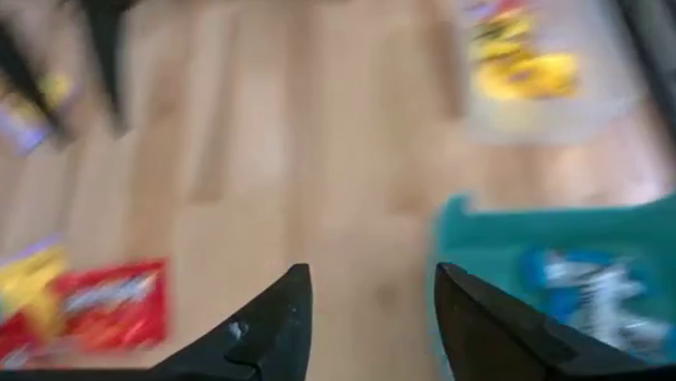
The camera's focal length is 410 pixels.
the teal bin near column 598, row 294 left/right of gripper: right
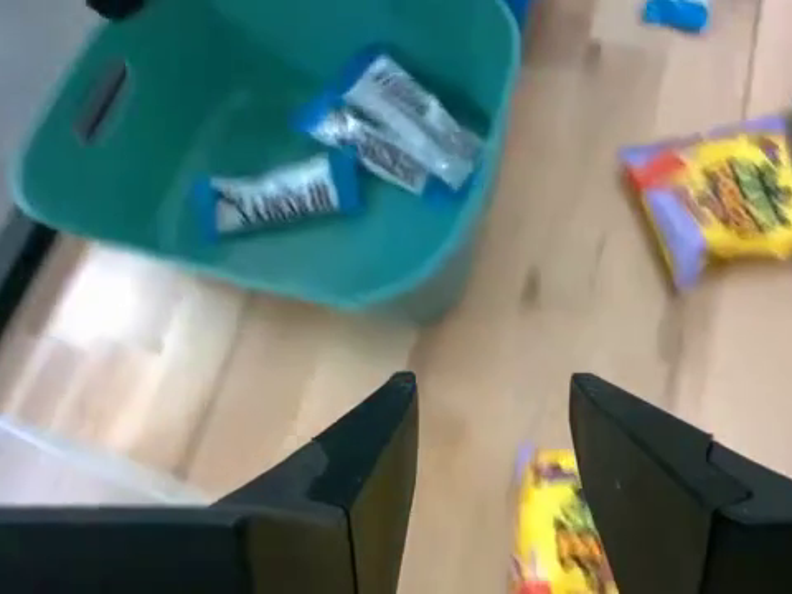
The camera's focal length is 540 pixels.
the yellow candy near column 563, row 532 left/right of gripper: right
